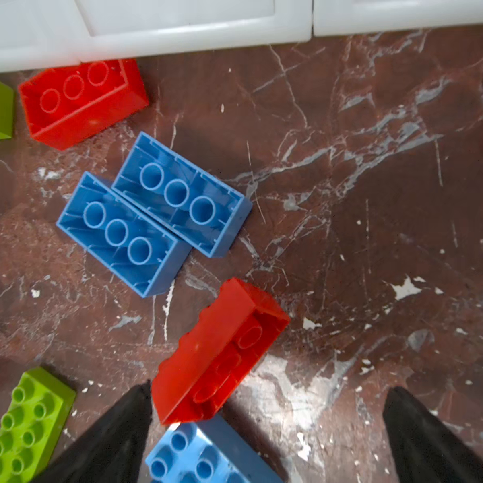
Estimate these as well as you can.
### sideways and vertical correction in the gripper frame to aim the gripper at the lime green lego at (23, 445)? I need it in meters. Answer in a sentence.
Aligning the claw with the lime green lego at (23, 445) in gripper coordinates takes 0.138 m left and 0.081 m down.

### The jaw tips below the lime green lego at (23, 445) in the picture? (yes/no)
No.

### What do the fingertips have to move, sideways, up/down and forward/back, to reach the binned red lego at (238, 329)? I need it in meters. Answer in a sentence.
To touch the binned red lego at (238, 329), the robot must shift its gripper 0.009 m left, 0.009 m up and 0.023 m forward.

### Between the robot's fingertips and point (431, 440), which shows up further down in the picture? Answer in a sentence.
In the picture, point (431, 440) appears further down.

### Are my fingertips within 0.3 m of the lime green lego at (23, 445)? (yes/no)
Yes

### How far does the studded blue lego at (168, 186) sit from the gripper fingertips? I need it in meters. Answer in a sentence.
The Euclidean distance from the gripper fingertips to the studded blue lego at (168, 186) is 0.098 m.

